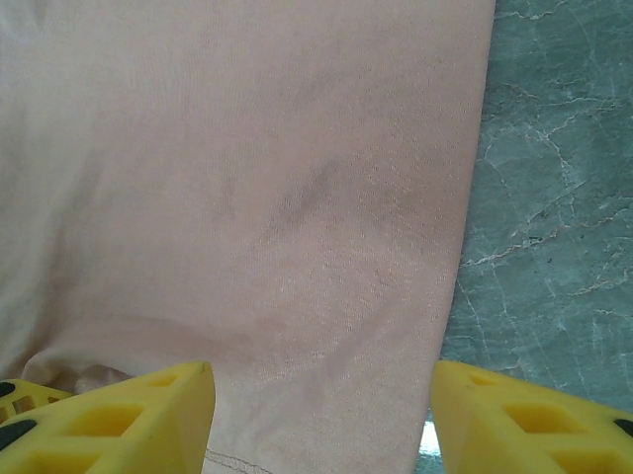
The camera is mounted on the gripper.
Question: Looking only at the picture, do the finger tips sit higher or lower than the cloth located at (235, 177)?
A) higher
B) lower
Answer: B

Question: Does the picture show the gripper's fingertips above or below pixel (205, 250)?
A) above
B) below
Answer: B

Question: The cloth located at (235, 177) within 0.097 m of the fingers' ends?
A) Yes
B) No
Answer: B

